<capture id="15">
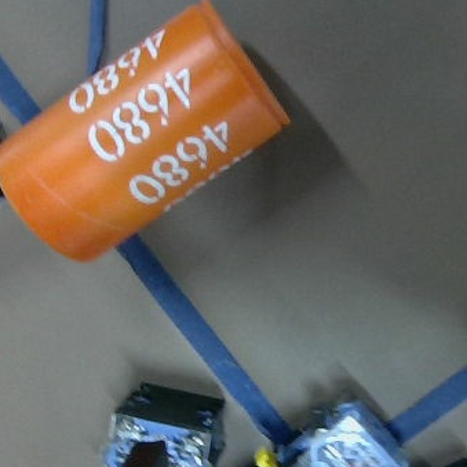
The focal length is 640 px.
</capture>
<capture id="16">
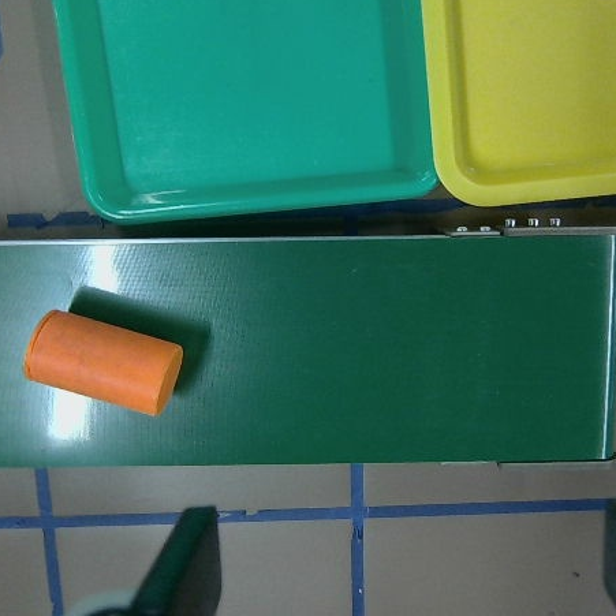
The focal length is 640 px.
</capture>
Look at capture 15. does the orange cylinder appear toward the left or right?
Left
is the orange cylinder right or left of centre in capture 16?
Left
